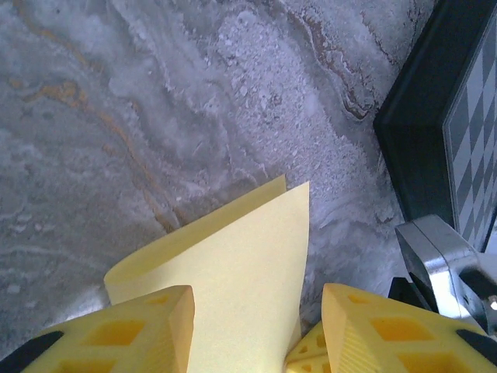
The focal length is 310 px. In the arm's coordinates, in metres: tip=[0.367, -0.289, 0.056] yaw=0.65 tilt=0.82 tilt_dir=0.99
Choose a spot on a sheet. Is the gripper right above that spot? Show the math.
Sheet: at (234, 257)
Going straight down, the gripper lands at: (190, 264)
Error right in the picture ~ 0.023 m
Error up in the picture ~ -0.004 m
Picture right, in the arm's axes = (cos(yaw), sin(yaw)) = (cos(0.65), sin(0.65)) = (0.796, 0.605)
Picture up, in the arm's axes = (-sin(yaw), cos(yaw)) = (-0.605, 0.796)
Move = error right * picture right + error up * picture up = 0.023 * (0.796, 0.605) + (-0.004) * (-0.605, 0.796) = (0.021, 0.011) m
Target = tip + move = (0.367, -0.289) + (0.021, 0.011) = (0.388, -0.278) m
Length of the move = sqrt(0.021**2 + 0.011**2) = 0.024 m
Lined up (within 0.02 m)? 0.024 >= 0.02, so no
